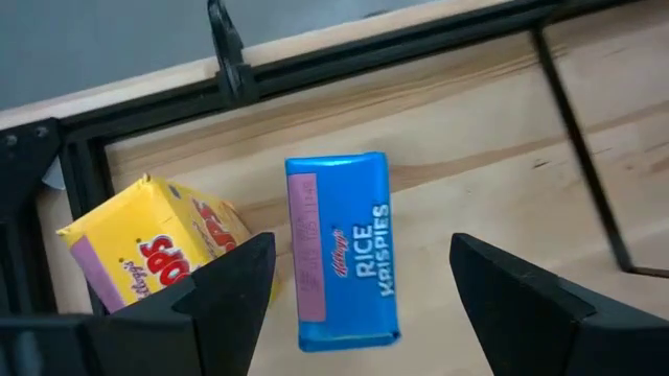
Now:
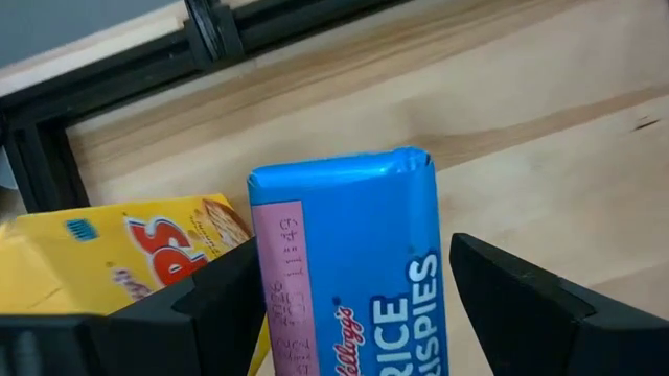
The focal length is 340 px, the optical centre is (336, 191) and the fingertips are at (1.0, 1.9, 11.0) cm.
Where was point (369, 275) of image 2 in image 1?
[351, 212]
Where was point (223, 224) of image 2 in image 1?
[235, 220]
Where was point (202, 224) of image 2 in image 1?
[224, 215]
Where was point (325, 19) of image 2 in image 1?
[317, 78]
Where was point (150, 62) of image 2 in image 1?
[183, 99]
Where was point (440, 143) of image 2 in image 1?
[397, 171]
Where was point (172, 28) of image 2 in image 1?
[202, 78]
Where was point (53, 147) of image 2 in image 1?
[95, 159]
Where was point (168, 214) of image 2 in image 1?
[206, 203]
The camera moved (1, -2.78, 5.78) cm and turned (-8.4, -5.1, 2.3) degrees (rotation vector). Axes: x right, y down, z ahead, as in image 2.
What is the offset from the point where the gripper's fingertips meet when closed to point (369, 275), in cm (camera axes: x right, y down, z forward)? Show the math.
In image 1: (351, 212)
Lens distortion: small
With the camera's turn undone = (351, 212) rotated by (8.4, 5.1, -2.3) degrees = (381, 161)
Shift in y = 161 - 275 = -114 px
Pixels from centre = 161 - 191 = -30 px
Depth = (focal length * move down - pixels from centre * move ahead) / shift = (340 * (-2.78) - (-30) * 5.78) / (-114) = (-945.2 - (-173.4)) / (-114) = -771.8 / (-114) = 6.8 cm
Right of the camera = (x - centre x) * depth / focal length = (369 - 336) * 6.8 / 340 = 0.7 cm
Down from the camera = (y - centre y) * depth / focal length = (275 - 191) * 6.8 / 340 = 1.7 cm
From the fingertips = (right, down, depth) - fingertips = (0.7, 1.7, 6.8) - (1.0, 1.9, 11.0) = (-0.3, -0.2, -4.2) cm
Between the fingers? maybe
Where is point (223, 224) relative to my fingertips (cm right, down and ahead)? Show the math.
In image 1: (235, 220)
Lens distortion: small
With the camera's turn undone = (235, 220) rotated by (8.4, 5.1, -2.3) degrees = (268, 173)
Shift in y = 173 - 224 = -51 px
Pixels from centre = 173 - 191 = -18 px
Depth = (focal length * move down - pixels from centre * move ahead) / shift = (340 * (-2.78) - (-18) * 5.78) / (-51) = (-945.2 - (-104.04)) / (-51) = -841.16 / (-51) = 16.5 cm
Right of the camera = (x - centre x) * depth / focal length = (223 - 336) * 16.5 / 340 = -5.5 cm
Down from the camera = (y - centre y) * depth / focal length = (224 - 191) * 16.5 / 340 = 1.6 cm
From the fingertips = (right, down, depth) - fingertips = (-5.5, 1.6, 16.5) - (1.0, 1.9, 11.0) = (-6.5, -0.3, 5.5) cm
Between the fingers? no
